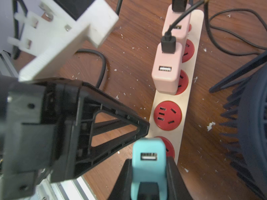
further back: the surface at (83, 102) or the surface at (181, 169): the surface at (181, 169)
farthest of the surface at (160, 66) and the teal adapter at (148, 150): the surface at (160, 66)
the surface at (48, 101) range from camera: 8cm
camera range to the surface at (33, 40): 10cm
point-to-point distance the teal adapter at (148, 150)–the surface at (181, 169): 11cm
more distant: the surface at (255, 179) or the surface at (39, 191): the surface at (39, 191)
